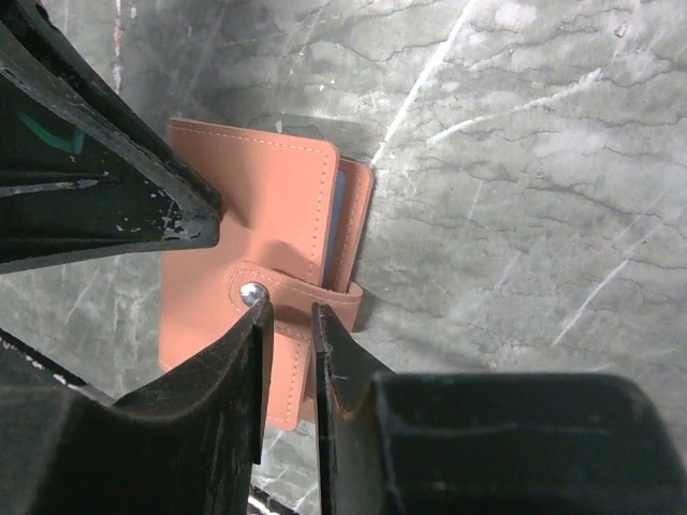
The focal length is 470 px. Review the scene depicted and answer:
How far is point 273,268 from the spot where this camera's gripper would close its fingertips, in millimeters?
21

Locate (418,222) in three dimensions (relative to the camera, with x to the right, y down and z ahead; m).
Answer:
(0.024, -0.011, 0.152)

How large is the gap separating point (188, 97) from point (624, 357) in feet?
0.567

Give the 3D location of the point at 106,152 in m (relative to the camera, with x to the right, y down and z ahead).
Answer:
(-0.067, -0.030, 0.127)

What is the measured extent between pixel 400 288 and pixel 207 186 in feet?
0.245

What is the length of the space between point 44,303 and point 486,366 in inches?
9.51

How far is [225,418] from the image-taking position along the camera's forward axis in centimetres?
7.9

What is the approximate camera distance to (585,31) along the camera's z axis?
4.81 inches

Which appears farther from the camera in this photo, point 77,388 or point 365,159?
point 77,388

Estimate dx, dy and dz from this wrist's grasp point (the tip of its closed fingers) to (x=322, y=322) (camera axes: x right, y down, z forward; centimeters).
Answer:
(1.1, -0.1, -2.7)

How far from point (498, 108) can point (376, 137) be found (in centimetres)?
3.7

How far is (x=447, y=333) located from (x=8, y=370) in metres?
0.295

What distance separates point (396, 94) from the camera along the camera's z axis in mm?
145

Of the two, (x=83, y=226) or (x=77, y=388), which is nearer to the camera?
(x=83, y=226)

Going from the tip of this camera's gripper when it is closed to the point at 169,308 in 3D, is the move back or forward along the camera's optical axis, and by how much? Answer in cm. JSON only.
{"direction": "forward", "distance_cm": 4.1}

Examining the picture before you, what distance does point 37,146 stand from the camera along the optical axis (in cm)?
12.0

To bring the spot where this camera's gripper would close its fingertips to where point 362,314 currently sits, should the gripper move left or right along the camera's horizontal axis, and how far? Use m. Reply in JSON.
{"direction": "right", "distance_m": 0.023}

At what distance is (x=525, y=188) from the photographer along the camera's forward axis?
13.7cm

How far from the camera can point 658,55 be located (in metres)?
0.117

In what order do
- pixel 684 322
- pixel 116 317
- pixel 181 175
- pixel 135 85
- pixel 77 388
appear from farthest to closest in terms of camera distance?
1. pixel 77 388
2. pixel 116 317
3. pixel 135 85
4. pixel 181 175
5. pixel 684 322

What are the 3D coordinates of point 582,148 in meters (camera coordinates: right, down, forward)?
(0.064, -0.029, 0.129)

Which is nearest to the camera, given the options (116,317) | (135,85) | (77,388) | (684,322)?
(684,322)

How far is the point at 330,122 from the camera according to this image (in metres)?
0.157

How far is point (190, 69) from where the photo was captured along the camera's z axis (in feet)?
0.574

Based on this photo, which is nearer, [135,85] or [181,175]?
[181,175]

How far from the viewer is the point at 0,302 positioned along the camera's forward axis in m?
0.277

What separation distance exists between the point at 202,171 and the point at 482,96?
0.097 meters
